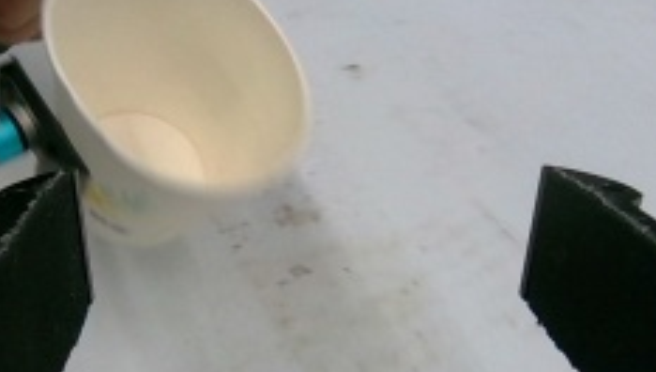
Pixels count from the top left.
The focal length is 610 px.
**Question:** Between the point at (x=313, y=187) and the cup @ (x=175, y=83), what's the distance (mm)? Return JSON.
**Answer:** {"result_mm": 103}

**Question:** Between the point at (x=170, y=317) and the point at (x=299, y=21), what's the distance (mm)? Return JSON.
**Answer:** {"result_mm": 220}

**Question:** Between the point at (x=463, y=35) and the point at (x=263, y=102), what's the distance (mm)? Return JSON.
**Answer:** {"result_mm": 223}

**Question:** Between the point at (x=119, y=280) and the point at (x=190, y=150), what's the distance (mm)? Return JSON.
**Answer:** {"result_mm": 75}

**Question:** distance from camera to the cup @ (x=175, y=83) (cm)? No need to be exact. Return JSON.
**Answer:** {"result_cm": 22}

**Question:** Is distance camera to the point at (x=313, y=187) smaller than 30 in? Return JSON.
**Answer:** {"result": true}

